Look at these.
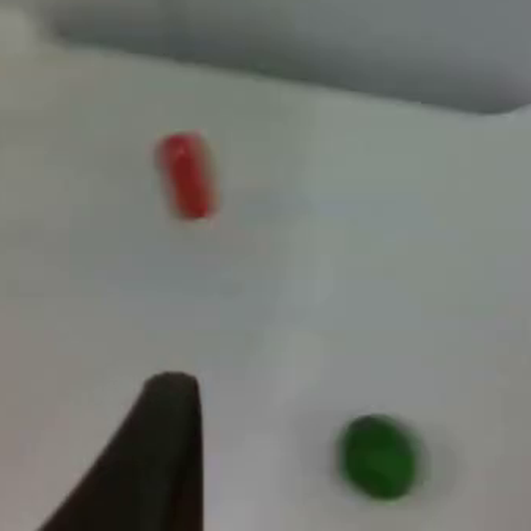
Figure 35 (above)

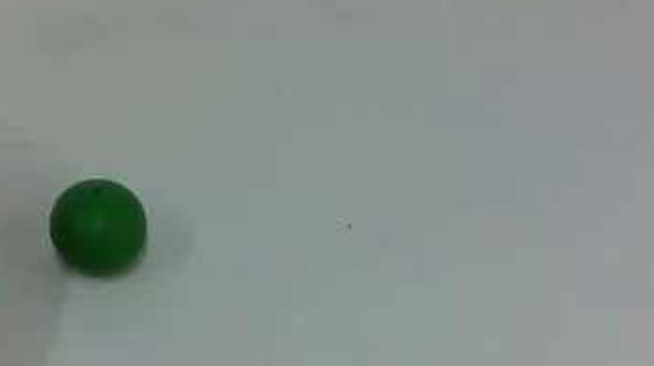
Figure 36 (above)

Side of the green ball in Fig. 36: left.
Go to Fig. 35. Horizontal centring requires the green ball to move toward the left.
